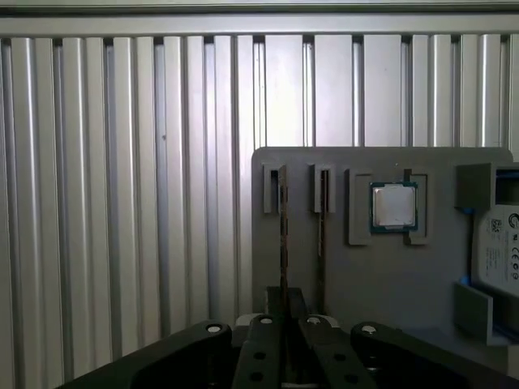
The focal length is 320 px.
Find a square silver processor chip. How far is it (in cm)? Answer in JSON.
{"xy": [393, 198], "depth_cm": 23.6}
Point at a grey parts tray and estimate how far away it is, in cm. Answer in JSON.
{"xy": [393, 279], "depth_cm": 25.1}
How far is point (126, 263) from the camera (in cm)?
25.5
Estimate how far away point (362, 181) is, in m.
0.238
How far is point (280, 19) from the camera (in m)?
0.251
